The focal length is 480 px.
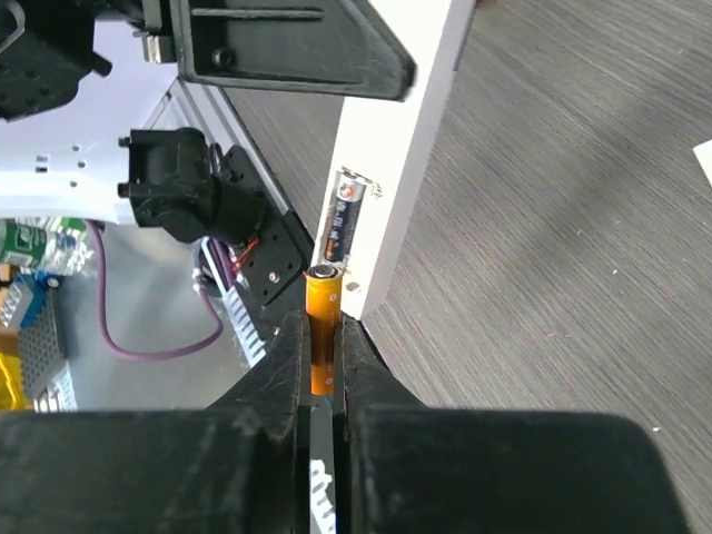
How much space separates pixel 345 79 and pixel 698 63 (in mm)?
269

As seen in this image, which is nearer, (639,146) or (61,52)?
(61,52)

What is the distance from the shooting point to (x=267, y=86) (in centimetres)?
16.5

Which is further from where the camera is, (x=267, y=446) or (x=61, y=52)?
(x=61, y=52)

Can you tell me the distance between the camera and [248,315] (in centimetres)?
49.6

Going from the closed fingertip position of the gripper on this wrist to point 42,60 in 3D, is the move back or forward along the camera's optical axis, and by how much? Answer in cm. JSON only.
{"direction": "forward", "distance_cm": 9.0}

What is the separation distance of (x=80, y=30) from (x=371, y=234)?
0.20 m

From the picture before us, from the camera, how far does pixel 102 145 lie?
39.3 cm

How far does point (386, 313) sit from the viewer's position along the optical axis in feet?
1.32

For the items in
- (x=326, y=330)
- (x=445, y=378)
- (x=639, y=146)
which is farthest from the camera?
(x=445, y=378)

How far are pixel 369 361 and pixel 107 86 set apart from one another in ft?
2.37

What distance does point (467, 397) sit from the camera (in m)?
0.35

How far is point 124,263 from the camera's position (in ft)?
2.21

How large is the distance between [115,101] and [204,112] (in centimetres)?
16.8

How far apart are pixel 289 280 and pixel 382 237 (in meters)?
0.30

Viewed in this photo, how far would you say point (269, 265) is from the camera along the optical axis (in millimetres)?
484

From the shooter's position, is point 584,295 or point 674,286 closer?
point 674,286

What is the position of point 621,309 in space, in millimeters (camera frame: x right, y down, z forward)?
(164, 27, 303)

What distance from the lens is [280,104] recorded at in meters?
0.54

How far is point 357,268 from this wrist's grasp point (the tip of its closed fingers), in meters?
0.04

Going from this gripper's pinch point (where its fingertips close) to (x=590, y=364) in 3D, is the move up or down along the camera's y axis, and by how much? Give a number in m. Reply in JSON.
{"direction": "down", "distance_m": 0.044}

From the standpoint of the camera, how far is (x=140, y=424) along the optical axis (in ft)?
0.11

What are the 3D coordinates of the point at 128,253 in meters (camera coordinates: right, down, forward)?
(-0.326, -0.020, 0.673)

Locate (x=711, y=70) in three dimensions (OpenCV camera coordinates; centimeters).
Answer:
(21.6, -12.0, 29.9)

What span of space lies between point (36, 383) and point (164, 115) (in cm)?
47.2

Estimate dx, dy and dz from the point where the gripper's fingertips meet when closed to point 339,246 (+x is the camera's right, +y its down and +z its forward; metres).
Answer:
(0.003, -0.025, 0.041)

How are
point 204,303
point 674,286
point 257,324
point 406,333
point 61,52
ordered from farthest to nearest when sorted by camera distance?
point 204,303, point 257,324, point 406,333, point 674,286, point 61,52
